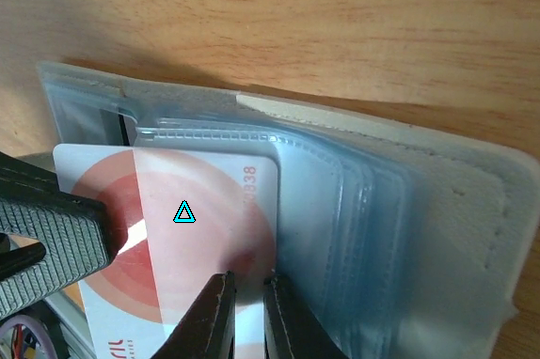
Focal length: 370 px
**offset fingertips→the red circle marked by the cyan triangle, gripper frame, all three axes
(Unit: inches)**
0.6 inches left; 0.9 inches up; 0.1 inches forward

